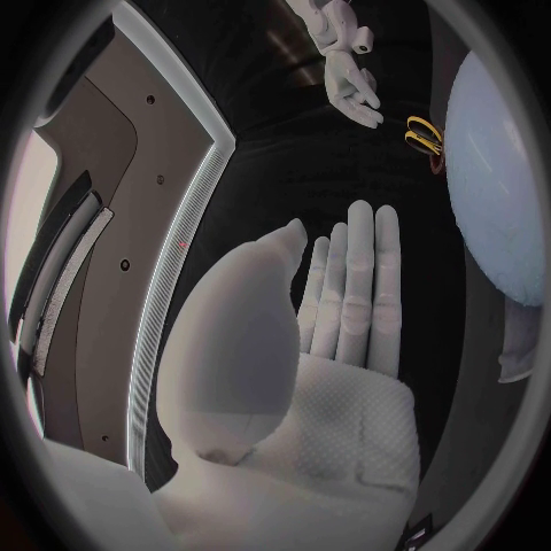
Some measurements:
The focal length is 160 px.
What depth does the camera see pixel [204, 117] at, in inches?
Approximately 37.3 inches.
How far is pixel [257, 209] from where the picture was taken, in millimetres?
Approximately 983 millimetres.
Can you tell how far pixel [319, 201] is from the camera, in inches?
I'd say 31.1 inches.
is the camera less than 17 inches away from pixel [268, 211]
No
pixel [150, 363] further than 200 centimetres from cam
No
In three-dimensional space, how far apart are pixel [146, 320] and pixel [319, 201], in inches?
approx 61.9 inches
